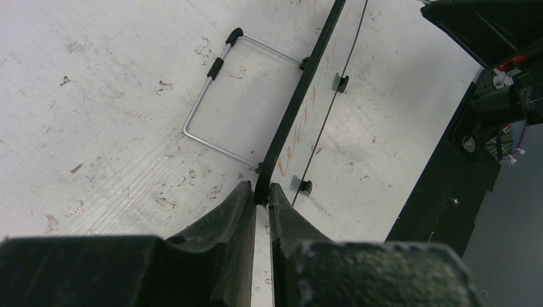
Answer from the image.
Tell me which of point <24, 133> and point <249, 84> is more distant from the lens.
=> point <249, 84>
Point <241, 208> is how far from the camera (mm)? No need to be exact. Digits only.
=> 103
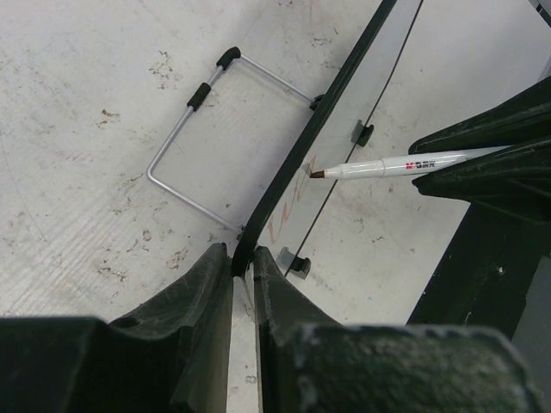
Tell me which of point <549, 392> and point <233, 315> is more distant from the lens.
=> point <549, 392>
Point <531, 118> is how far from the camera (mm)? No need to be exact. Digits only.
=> 178
